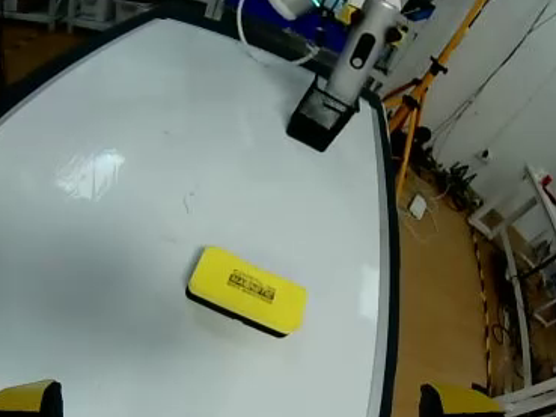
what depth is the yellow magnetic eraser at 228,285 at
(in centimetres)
Depth: 28.9 centimetres.
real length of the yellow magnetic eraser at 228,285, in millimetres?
111 millimetres.
